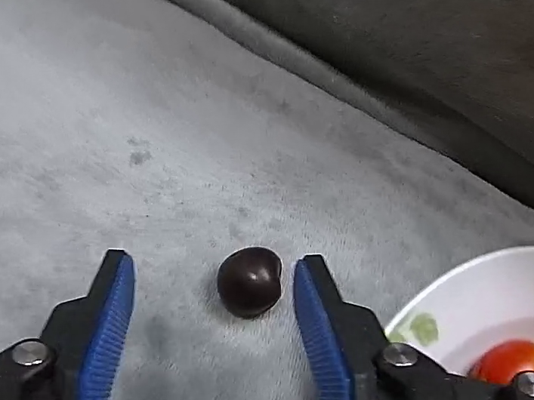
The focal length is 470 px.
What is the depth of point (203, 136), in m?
0.214
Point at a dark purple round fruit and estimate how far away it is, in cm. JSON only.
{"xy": [249, 275], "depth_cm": 15.5}
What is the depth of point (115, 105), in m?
0.225
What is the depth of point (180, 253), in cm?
17.9
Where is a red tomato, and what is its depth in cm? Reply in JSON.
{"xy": [513, 357], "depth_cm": 12.2}
